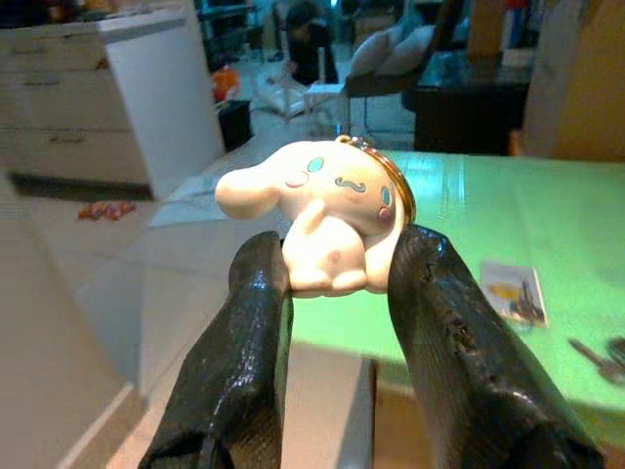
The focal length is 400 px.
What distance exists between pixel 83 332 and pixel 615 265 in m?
0.875

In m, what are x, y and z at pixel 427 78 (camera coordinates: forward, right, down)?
(1.044, 0.306, -0.405)

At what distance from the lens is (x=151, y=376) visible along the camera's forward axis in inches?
38.56

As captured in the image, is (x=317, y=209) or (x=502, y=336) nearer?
(x=502, y=336)

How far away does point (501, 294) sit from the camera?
33.6 centimetres

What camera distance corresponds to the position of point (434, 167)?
58.8cm

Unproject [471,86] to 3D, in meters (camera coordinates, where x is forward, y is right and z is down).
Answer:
(0.947, 0.383, -0.349)

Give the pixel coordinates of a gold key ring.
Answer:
(408, 199)

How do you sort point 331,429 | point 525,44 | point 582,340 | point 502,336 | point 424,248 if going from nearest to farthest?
point 502,336 → point 424,248 → point 582,340 → point 331,429 → point 525,44

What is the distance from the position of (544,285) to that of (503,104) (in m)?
0.728

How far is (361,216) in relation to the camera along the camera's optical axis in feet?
0.326

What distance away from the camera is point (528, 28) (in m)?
1.081

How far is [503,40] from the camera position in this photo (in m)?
1.158

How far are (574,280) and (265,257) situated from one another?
14.14 inches

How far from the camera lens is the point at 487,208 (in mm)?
474

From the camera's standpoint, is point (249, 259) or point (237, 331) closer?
point (237, 331)

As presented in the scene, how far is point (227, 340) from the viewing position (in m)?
0.063

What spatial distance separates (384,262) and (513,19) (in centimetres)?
130.9
